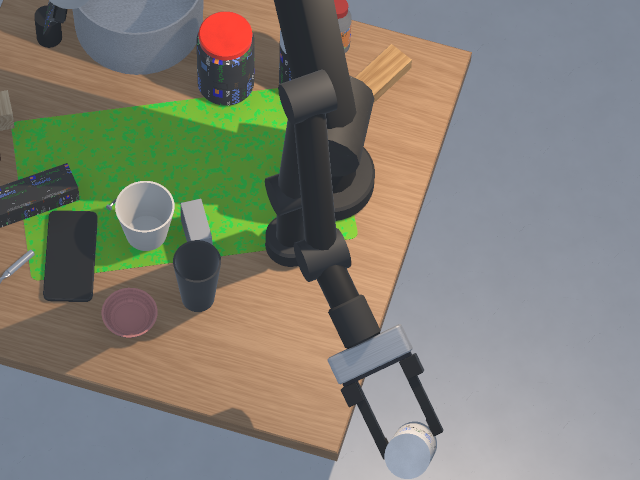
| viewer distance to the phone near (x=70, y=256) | 4.26 metres |
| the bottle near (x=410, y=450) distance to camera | 3.85 metres |
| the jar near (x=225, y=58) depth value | 4.28 metres |
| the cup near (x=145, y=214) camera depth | 4.30 metres |
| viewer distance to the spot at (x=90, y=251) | 4.26 metres |
